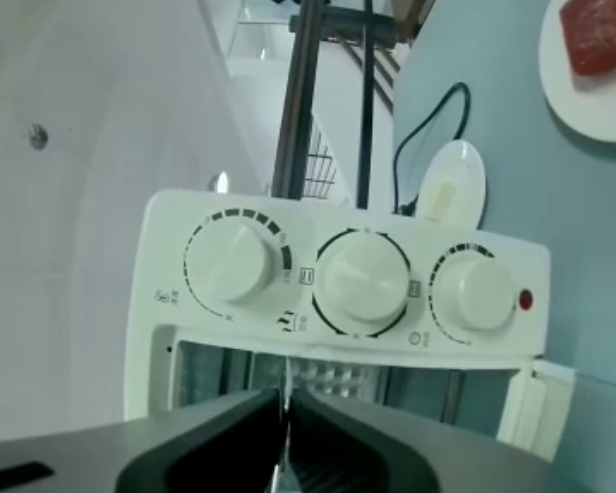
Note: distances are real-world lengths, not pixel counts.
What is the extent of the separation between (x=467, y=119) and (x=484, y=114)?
0.034m

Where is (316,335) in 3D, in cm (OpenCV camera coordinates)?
(0.4, 4.2, 11.8)

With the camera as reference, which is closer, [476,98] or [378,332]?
[378,332]

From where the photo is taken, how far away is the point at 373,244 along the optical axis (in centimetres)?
12.0

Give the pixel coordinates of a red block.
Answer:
[608,19]

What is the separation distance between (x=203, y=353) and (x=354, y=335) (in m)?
0.090

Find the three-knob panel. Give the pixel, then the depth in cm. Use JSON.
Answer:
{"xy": [342, 279], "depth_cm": 11.8}

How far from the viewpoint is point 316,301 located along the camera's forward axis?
12.0 cm

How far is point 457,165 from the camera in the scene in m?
0.281

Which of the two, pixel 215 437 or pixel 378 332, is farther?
pixel 378 332

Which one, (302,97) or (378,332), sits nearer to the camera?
(378,332)

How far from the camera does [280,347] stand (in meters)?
0.118

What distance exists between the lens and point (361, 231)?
5.03 inches

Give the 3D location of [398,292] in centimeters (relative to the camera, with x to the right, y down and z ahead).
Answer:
(4.2, 2.1, 11.4)

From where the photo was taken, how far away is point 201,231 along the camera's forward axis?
0.118 metres

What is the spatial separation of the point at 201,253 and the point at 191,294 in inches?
0.83

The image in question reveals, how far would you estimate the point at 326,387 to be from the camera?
0.341m

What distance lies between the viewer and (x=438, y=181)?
0.317 metres

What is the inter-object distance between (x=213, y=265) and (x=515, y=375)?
19.3 cm
